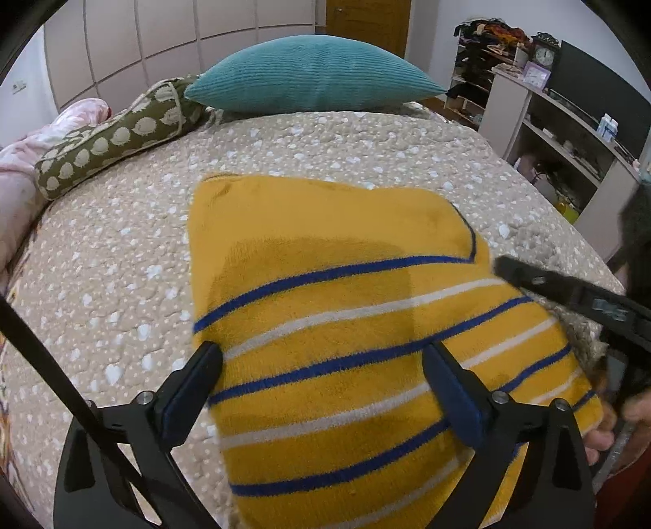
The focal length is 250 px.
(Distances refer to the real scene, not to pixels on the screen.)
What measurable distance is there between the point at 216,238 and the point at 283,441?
0.386 feet

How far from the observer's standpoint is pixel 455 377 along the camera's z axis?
3.07 inches

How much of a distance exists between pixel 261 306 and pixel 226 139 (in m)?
0.31

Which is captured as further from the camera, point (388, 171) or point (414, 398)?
point (388, 171)

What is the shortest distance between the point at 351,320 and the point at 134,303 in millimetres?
186

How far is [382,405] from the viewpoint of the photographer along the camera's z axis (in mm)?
87

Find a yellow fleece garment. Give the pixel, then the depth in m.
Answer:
[346,309], 0.108 m

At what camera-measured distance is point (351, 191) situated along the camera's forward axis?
0.18 m

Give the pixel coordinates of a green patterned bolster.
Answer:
(118, 134)

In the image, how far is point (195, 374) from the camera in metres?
0.08

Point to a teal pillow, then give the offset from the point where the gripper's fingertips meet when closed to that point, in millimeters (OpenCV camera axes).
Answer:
[317,75], offset (-8, -340, 167)

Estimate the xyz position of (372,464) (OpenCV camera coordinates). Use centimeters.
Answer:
(1.8, 7.2, 7.3)

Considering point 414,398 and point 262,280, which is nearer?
point 414,398

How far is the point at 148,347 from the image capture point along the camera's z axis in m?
0.15

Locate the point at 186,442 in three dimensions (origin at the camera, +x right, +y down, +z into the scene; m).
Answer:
(-0.087, 0.107, 0.114)

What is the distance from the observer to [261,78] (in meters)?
0.28

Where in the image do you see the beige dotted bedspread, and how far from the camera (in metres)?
(121, 252), 0.203 metres

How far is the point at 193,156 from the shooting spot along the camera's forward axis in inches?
11.82

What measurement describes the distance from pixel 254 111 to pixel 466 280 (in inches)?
15.23

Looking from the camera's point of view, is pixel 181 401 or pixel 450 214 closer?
pixel 181 401

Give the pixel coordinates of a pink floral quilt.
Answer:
[24,158]

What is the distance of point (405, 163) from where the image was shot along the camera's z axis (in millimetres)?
285
